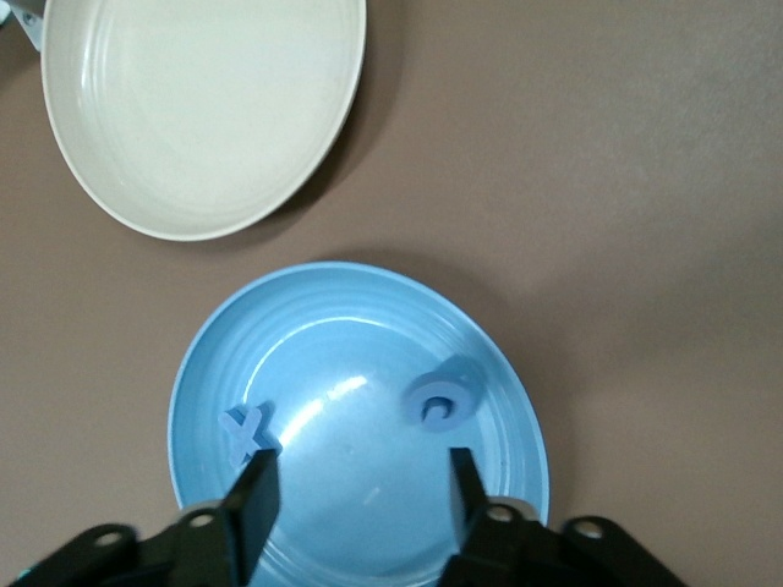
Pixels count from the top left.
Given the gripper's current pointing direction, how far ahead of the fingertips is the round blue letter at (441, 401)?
0.065 m
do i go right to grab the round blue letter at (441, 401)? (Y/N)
Y
